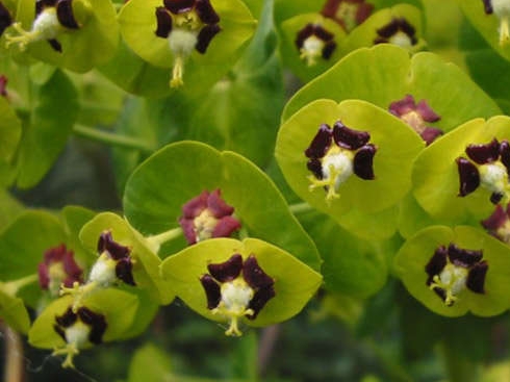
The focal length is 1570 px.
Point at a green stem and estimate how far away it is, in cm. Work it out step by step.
Pixel: (111, 138)
Edge pixels: (74, 128), (154, 150)
Apparent span = sqrt((154 - 74)^2 + (150 - 128)^2) = 83 px
Physical span: about 1.0 cm
Depth = focal length * physical span / apparent span = 1570 * 1.0 / 83 = 18.9 cm
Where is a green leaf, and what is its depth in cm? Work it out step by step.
Pixel: (211, 175)
Edge pixels: (134, 173), (311, 242)
Apparent span = sqrt((311 - 134)^2 + (242 - 173)^2) = 190 px
Physical span: about 2.0 cm
Depth = focal length * physical span / apparent span = 1570 * 2.0 / 190 = 16.5 cm
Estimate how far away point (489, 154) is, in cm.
15.6
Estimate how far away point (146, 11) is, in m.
0.165
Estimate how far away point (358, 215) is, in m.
0.166
